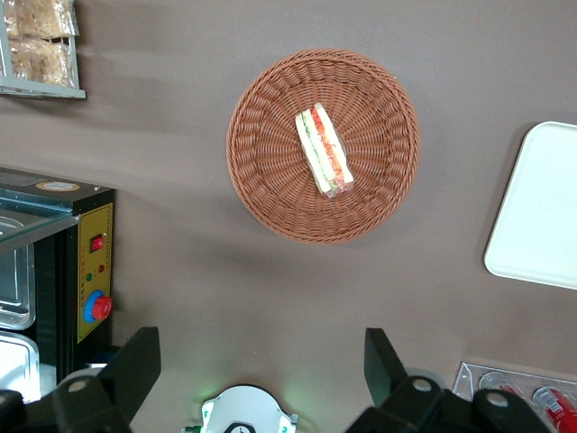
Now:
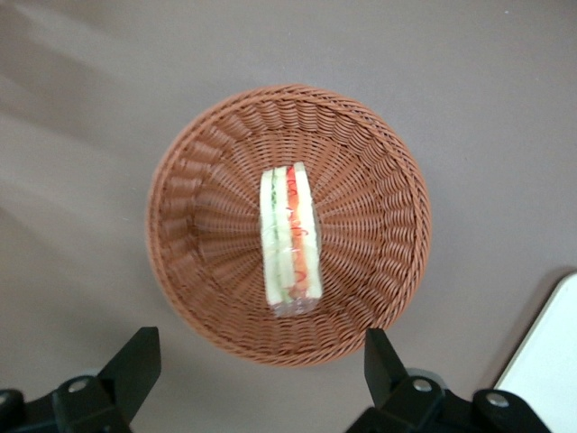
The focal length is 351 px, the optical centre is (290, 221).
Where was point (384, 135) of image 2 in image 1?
[369, 67]
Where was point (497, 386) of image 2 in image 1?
[496, 223]
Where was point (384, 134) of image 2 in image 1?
[369, 66]
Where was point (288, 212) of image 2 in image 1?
[319, 136]
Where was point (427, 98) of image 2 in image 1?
[396, 30]
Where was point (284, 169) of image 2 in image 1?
[308, 110]
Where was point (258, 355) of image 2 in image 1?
[324, 238]
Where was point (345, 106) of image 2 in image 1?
[338, 55]
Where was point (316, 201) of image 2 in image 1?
[336, 126]
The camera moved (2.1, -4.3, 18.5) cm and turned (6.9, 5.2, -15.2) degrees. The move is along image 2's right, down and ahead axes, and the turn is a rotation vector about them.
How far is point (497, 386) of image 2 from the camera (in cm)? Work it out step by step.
Same point in image 1: (496, 223)
Lens distortion: small
With the camera's turn undone = (496, 223) rotated by (-6.9, -5.2, 15.2) degrees = (446, 312)
Parallax in y = 312 − 386 = -74 px
Pixels from centre = 312 − 221 = 91 px
Depth = (focal length × move down − pixels from centre × move ahead) ÷ parallax = (351 × (-4.3) − 91 × 18.5) ÷ (-74) = (-1509.3 − 1683.5) ÷ (-74) = -3192.8 ÷ (-74) = 43.1 cm
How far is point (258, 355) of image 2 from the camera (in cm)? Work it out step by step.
Same point in image 1: (324, 238)
Lens distortion: small
With the camera's turn undone = (324, 238) rotated by (-6.9, -5.2, 15.2) degrees = (281, 284)
Parallax in y = 284 − 355 = -71 px
Pixels from centre = 284 − 221 = 63 px
Depth = (focal length × move down − pixels from centre × move ahead) ÷ parallax = (351 × (-4.3) − 63 × 18.5) ÷ (-71) = (-1509.3 − 1165.5) ÷ (-71) = -2674.8 ÷ (-71) = 37.7 cm
